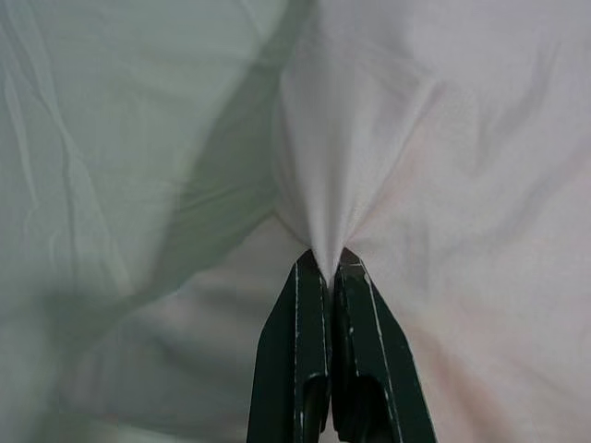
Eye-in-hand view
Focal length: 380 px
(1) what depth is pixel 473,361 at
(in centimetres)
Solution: 11.4 cm
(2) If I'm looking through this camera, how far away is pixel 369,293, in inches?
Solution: 3.2 in
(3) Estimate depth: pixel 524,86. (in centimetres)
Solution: 13.4 cm
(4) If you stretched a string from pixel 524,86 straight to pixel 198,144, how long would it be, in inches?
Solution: 11.9 in
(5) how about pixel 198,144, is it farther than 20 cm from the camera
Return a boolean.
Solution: true
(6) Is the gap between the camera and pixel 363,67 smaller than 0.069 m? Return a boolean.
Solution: false
